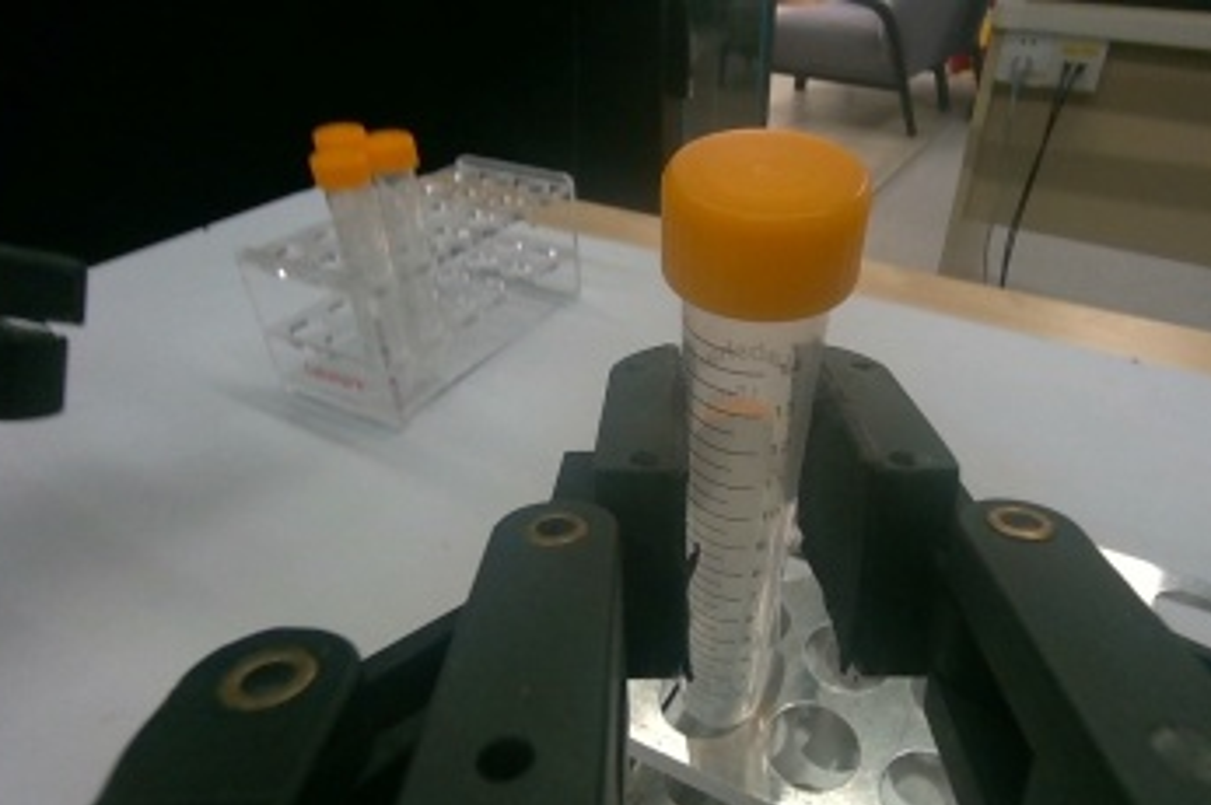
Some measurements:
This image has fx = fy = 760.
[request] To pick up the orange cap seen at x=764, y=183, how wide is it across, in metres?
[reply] 0.017 metres
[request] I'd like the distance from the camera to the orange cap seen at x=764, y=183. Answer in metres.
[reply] 0.066 metres
